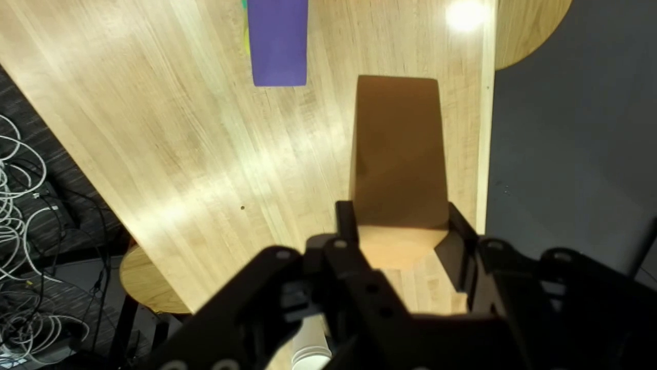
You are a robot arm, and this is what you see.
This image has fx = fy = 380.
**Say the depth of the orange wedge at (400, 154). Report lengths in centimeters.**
16.3

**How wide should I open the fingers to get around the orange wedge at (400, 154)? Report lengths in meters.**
0.040

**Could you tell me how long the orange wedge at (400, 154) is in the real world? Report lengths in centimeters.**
9.3

